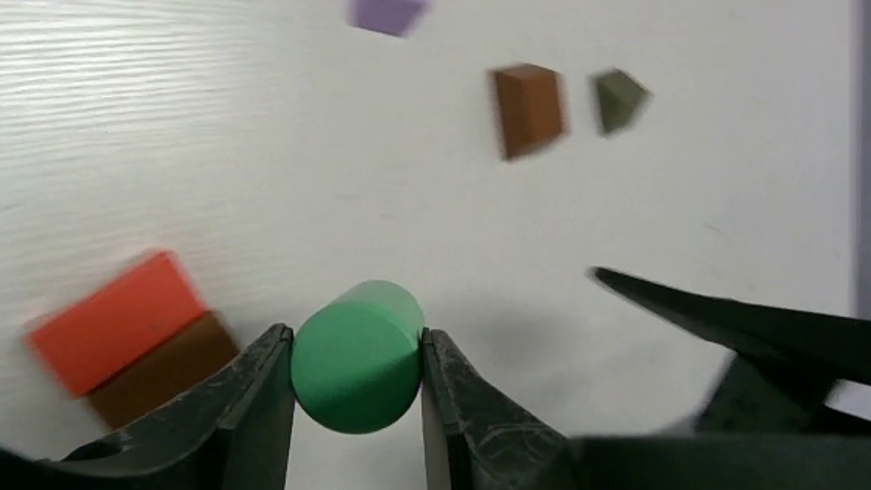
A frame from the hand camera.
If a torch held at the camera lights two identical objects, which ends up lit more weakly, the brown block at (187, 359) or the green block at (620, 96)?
the green block
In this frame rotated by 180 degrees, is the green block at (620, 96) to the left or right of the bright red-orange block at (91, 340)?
left
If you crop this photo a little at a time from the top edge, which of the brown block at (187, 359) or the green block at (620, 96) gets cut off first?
the green block
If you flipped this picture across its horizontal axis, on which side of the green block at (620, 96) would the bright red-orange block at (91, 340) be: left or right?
left
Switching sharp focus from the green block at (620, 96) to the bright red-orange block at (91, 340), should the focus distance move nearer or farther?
nearer
